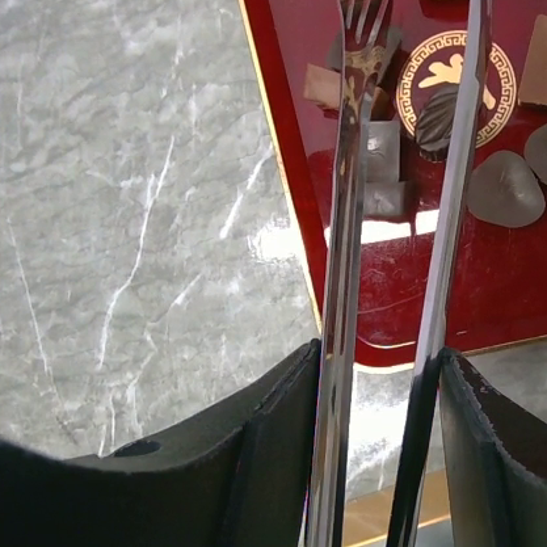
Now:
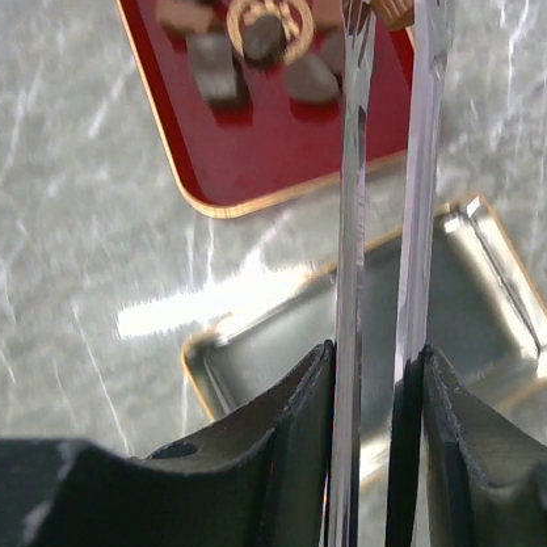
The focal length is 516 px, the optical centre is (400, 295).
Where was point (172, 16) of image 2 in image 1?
[325, 93]
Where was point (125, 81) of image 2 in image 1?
[263, 168]
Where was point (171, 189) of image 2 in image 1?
[309, 314]
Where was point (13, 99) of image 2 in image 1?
[142, 183]
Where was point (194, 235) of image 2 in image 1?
hidden
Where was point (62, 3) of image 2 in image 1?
[196, 59]
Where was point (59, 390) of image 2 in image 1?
hidden
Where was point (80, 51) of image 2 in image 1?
[214, 124]
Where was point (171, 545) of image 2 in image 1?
on the gripper
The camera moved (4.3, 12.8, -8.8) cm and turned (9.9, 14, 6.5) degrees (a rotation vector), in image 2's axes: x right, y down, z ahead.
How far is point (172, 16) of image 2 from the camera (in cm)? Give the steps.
Match in image 1: (325, 93)
Lens distortion: small
Corrected for the turn = (325, 93) rotated by (-9.9, -14, -6.5) degrees = (178, 197)
Disparity in y = 197 - 16 = 181 px
Pixels from centre = 197 - 295 = -98 px
Depth = (focal length · move down - pixels from centre · move ahead) / disparity = (516 · 12.8 - (-98) · (-8.8)) / 181 = (6604.8 - 862.4) / 181 = 5742.4 / 181 = 31.7 cm
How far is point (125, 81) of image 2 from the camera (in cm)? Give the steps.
Match in image 1: (263, 168)
Lens distortion: small
Corrected for the turn = (263, 168) rotated by (-9.9, -14, -6.5) degrees = (111, 276)
Disparity in y = 276 - 81 = 195 px
Pixels from centre = 276 - 295 = -19 px
Depth = (focal length · move down - pixels from centre · move ahead) / disparity = (516 · 12.8 - (-19) · (-8.8)) / 195 = (6604.8 - 167.2) / 195 = 6437.6 / 195 = 33.0 cm
